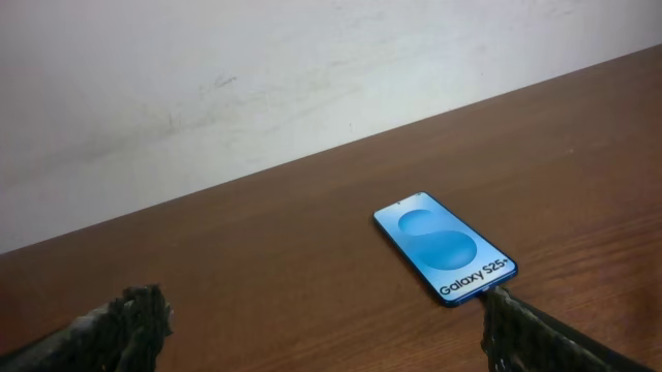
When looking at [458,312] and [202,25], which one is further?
[202,25]

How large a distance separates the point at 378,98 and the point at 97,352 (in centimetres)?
59.3

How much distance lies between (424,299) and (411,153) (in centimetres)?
28.9

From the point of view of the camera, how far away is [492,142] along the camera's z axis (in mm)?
503

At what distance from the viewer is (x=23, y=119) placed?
0.523 meters

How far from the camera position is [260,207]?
0.514m

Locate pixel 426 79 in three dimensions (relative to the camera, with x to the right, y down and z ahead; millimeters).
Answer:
(173, -197, 613)

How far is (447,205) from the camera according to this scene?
1.318ft

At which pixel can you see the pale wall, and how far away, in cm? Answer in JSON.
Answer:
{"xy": [207, 83], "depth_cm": 54.8}

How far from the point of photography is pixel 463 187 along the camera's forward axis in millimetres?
424

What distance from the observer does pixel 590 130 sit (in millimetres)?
461

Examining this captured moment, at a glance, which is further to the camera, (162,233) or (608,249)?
(162,233)

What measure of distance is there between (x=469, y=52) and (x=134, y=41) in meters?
0.556

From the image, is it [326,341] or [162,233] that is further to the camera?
[162,233]

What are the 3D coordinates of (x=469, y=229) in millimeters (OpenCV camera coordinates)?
(140, 44, 343)

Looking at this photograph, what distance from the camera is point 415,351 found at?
0.845ft

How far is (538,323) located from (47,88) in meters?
0.675

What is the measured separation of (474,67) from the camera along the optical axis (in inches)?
24.42
